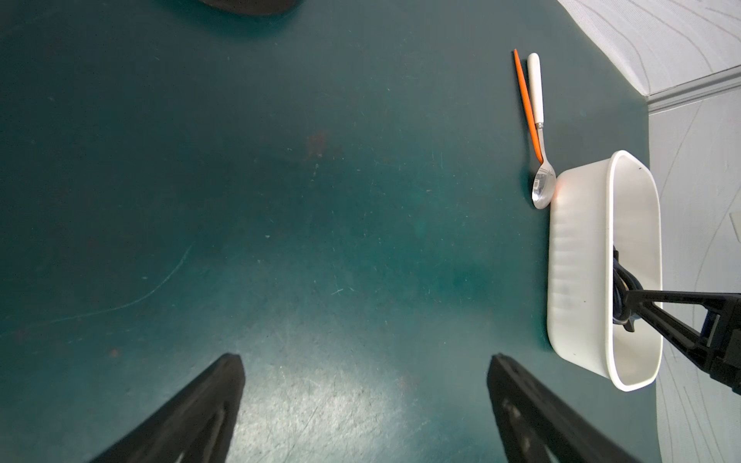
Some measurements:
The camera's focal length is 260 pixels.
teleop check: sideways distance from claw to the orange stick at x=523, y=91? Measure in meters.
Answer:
Right: 0.185 m
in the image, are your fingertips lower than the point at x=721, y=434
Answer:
No
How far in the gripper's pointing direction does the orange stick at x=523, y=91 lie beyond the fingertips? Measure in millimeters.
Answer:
275 mm
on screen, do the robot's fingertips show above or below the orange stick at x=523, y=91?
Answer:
Below
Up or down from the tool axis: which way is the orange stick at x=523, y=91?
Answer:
Up
